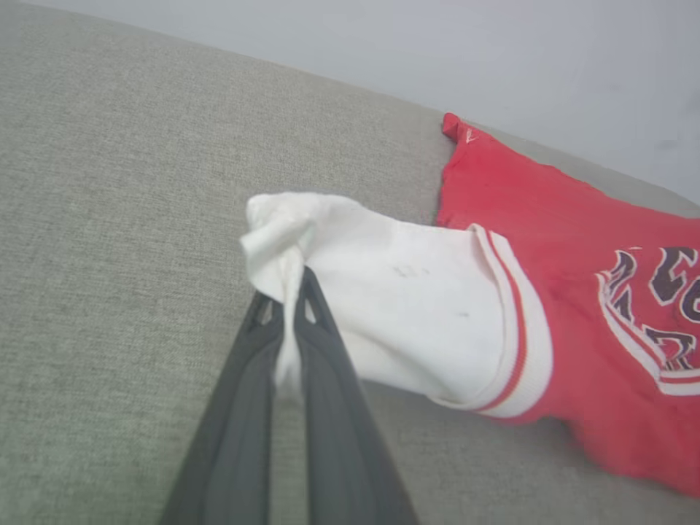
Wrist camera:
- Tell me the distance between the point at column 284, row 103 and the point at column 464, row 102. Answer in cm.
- 42.2 cm
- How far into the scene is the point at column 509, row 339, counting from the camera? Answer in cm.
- 12.4 cm
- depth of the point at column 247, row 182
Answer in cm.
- 21.0 cm
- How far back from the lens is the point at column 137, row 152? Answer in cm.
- 19.2 cm
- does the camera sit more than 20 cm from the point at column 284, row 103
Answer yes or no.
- yes
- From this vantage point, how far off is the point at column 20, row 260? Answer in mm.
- 133 mm
